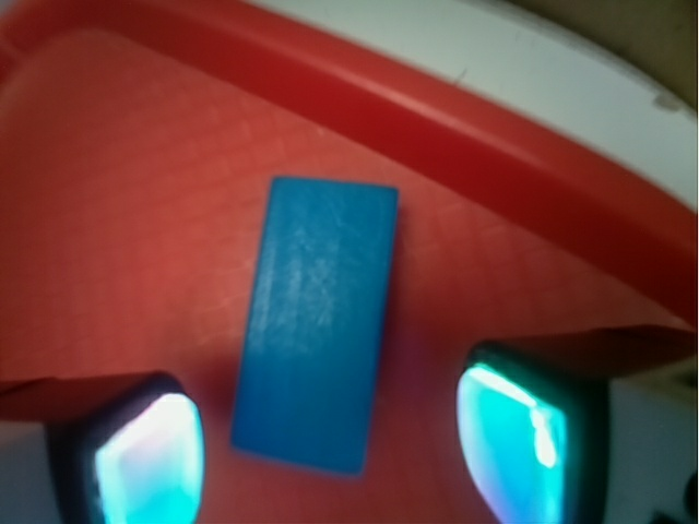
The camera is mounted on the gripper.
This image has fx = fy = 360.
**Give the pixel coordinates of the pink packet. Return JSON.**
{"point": null}

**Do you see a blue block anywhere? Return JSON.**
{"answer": true}

